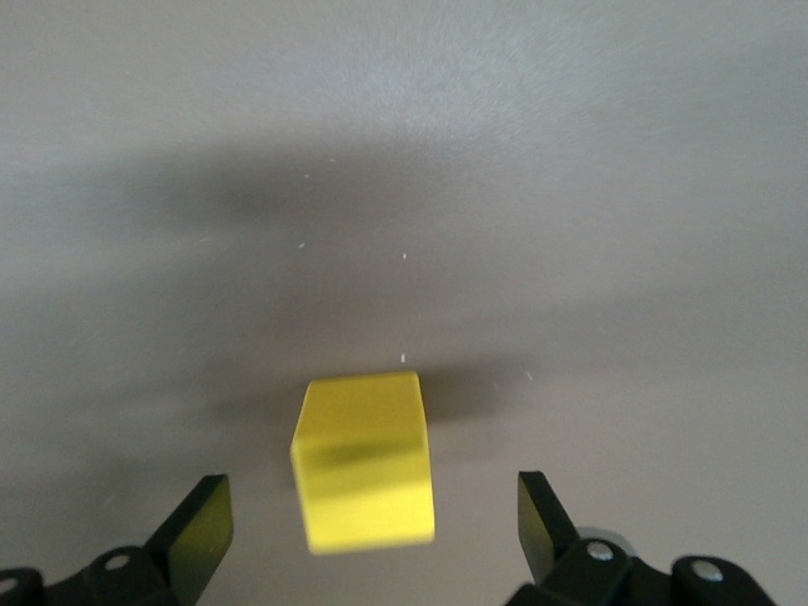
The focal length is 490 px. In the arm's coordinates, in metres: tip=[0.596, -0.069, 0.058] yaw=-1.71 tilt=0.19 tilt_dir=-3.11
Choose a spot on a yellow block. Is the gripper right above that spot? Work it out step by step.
Yellow block: at (360, 447)
Going straight down, the gripper lands at: (376, 447)
Gap right in the picture ≈ -0.006 m
Gap up in the picture ≈ 0.000 m
Picture right, in the arm's axes = (cos(yaw), sin(yaw)) = (cos(-1.71), sin(-1.71)) = (-0.139, -0.990)
Picture up, in the arm's axes = (-sin(yaw), cos(yaw)) = (0.990, -0.139)
Move = gap right × picture right + gap up × picture up = -0.006 × (-0.139, -0.990) + 0.000 × (0.990, -0.139) = (0.001, 0.006) m
Goal = tip + move = (0.596, -0.069) + (0.001, 0.006) = (0.597, -0.063) m
Length of the move = √(0.001² + 0.006²) = 0.006 m
Lined up (within 0.02 m)? 0.006 < 0.02, so yes
